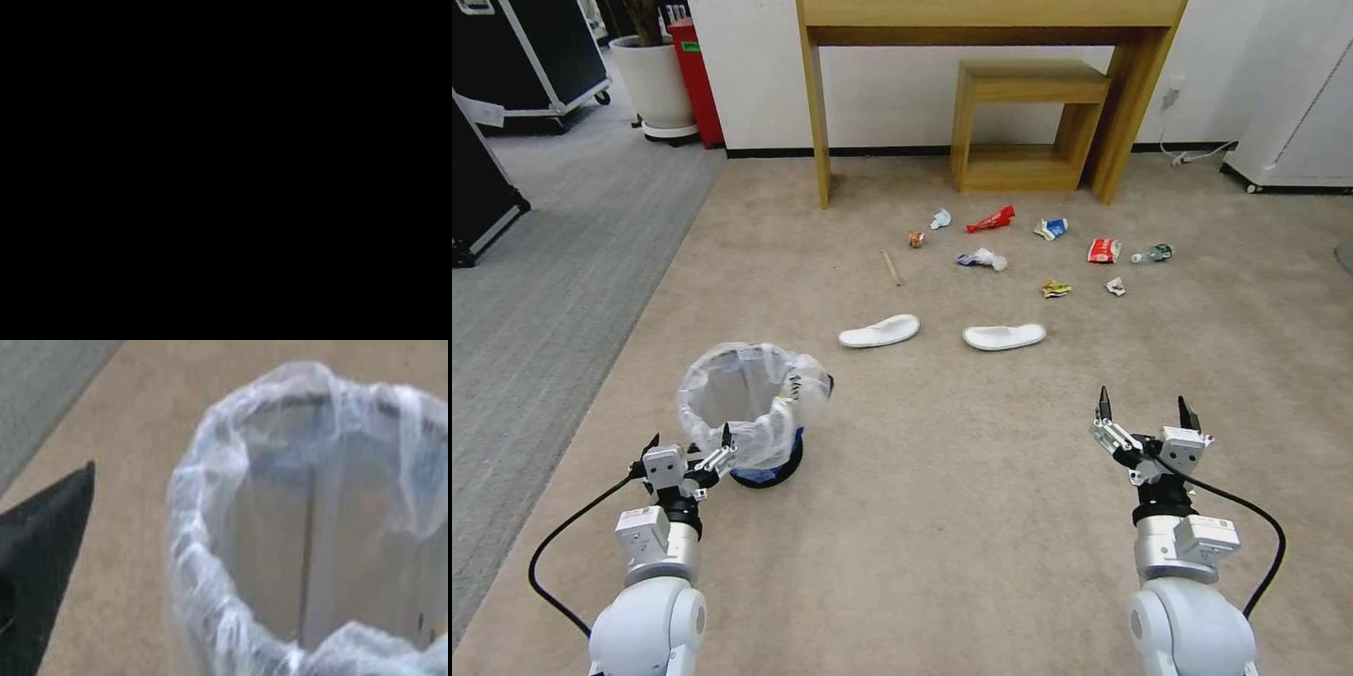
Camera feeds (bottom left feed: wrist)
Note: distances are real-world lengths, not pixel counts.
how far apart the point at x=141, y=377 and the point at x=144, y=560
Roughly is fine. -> 43 cm
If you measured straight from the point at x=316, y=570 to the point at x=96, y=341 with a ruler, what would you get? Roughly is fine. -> 87 cm
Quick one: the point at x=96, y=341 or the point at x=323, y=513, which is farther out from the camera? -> the point at x=96, y=341
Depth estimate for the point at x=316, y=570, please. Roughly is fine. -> 43 cm
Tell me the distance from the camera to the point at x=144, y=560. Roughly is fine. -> 68 cm
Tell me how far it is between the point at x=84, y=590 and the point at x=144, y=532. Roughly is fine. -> 11 cm
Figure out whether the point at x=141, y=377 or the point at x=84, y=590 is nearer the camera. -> the point at x=84, y=590
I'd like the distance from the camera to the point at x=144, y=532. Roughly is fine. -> 72 cm
